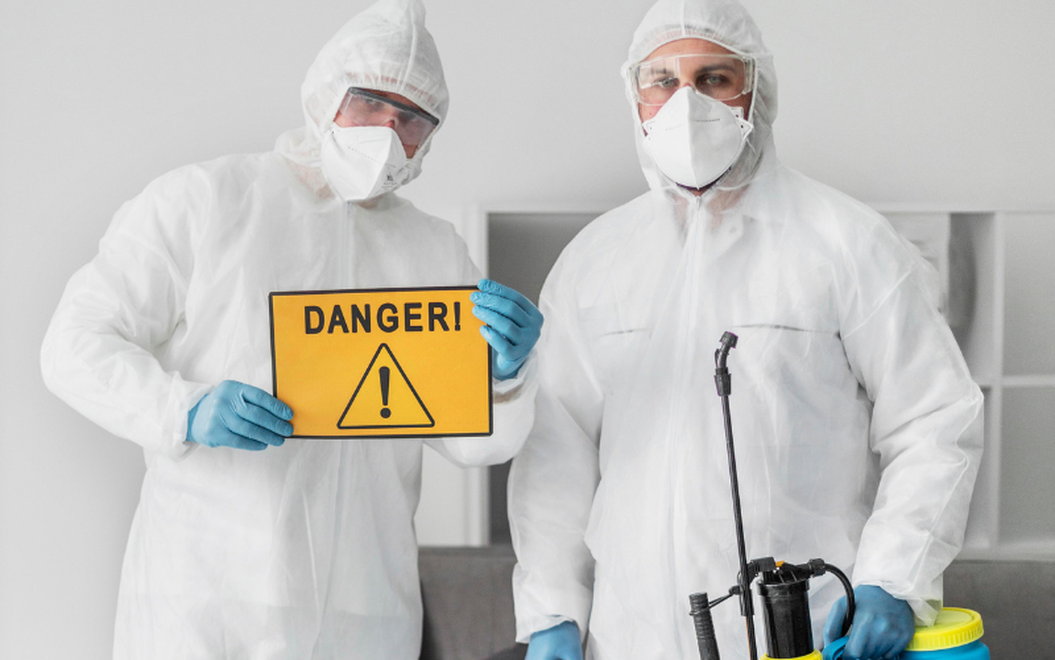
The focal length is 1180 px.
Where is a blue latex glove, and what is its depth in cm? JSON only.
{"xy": [239, 419], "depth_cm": 155.1}
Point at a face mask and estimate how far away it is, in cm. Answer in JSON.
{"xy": [695, 137], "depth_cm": 160.7}
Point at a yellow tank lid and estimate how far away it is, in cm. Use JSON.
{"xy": [948, 631], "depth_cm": 134.1}
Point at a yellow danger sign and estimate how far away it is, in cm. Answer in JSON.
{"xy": [381, 363], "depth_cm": 157.9}
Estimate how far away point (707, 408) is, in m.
1.61
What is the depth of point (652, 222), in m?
1.75
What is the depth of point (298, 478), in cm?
167.1
